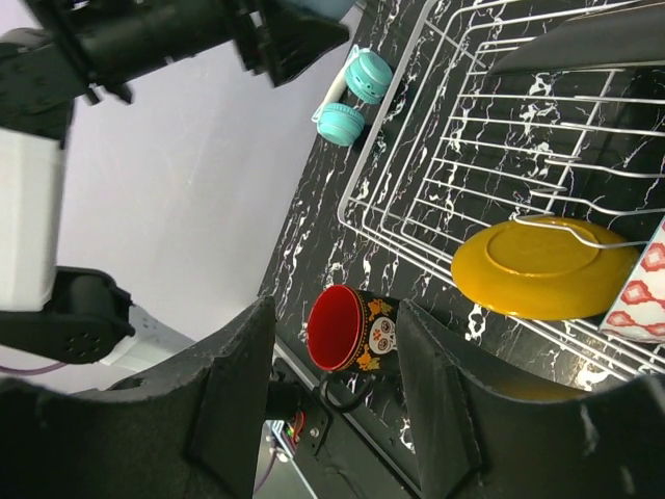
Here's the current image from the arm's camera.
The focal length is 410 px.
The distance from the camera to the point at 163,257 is 81.6 cm.
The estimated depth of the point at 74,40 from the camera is 29.2 cm.
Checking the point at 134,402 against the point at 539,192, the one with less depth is the point at 134,402.
